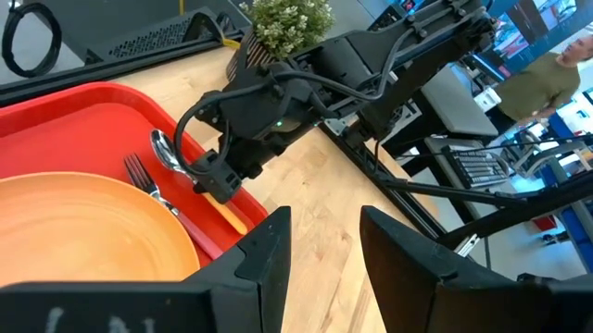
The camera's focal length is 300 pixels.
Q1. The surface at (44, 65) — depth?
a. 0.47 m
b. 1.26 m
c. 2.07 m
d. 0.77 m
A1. b.

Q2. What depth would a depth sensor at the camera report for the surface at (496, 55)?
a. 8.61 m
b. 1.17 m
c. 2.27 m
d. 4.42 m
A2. b.

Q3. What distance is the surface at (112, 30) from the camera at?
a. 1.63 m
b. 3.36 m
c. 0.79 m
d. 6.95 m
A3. a.

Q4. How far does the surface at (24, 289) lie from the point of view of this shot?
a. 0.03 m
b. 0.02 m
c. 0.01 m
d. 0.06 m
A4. a.

